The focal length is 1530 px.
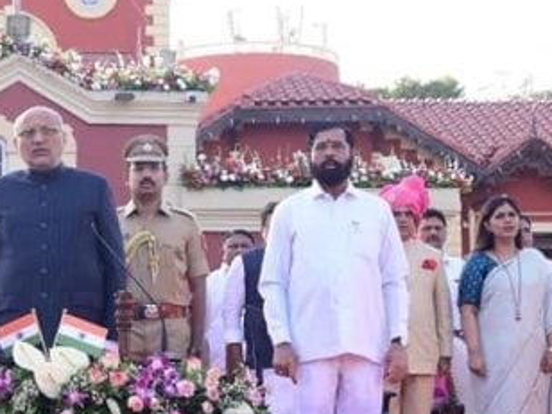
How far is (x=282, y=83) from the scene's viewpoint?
23686 mm

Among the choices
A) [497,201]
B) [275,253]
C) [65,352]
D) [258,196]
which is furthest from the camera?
[258,196]

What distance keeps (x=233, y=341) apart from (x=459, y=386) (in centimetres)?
223

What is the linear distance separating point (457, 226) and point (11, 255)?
1776 centimetres

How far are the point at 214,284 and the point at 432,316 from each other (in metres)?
1.41

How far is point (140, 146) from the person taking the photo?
7.18 m

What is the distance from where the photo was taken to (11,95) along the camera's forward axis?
20.7 m

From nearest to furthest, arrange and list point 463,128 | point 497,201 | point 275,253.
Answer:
1. point 275,253
2. point 497,201
3. point 463,128

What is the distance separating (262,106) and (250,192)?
2.45 meters

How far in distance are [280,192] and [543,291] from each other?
479 inches

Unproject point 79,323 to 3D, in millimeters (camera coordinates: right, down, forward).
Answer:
(-667, 397, 5162)

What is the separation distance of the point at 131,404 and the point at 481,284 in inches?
161

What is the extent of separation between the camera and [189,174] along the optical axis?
2069cm

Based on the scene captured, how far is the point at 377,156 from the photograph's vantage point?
21.1 m

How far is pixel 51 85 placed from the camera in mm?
20853

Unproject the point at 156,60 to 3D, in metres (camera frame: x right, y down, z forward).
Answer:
(-1.74, -2.15, 22.32)

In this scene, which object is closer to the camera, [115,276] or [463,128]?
[115,276]

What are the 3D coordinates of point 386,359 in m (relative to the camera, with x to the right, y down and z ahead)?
(0.46, 0.63, 6.42)

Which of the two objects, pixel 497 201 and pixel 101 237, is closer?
pixel 101 237

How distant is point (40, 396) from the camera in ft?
16.3

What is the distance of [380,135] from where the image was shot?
23491mm

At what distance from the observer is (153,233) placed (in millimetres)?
7169

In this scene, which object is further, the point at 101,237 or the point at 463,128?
the point at 463,128
